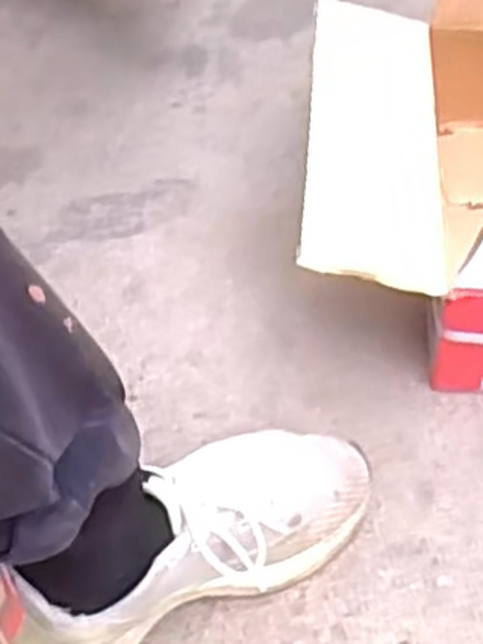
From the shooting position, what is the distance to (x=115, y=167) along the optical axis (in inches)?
35.94

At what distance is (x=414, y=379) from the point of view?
29.71 inches

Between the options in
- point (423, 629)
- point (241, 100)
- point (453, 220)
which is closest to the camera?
point (423, 629)

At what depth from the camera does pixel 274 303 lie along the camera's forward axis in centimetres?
81.1

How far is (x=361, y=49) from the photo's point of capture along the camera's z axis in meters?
0.79

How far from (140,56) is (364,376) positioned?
1.543 feet

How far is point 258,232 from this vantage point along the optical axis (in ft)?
2.80

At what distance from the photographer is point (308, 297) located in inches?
31.99

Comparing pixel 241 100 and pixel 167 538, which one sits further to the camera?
pixel 241 100

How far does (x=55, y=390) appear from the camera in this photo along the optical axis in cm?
46.0

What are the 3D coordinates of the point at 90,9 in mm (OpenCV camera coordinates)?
(-176, -362, 1063)

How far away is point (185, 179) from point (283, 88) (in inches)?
6.43

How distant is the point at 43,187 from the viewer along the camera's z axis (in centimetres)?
89.9

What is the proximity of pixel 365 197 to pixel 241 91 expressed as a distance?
1.067ft

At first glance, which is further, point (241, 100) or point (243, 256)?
point (241, 100)

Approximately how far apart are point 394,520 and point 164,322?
247mm

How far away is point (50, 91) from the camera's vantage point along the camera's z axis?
0.99 meters

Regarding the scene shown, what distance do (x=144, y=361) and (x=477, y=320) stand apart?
265mm

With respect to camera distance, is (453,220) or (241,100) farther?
(241,100)

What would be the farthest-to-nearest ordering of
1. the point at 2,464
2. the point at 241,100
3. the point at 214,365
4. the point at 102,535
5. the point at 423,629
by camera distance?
the point at 241,100 > the point at 214,365 > the point at 423,629 > the point at 102,535 > the point at 2,464

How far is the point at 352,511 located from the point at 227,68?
0.54 metres

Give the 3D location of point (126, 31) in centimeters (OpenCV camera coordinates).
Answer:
(-13.0, -32.9, 104.0)

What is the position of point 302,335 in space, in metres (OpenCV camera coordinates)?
(0.050, 0.010, 0.795)
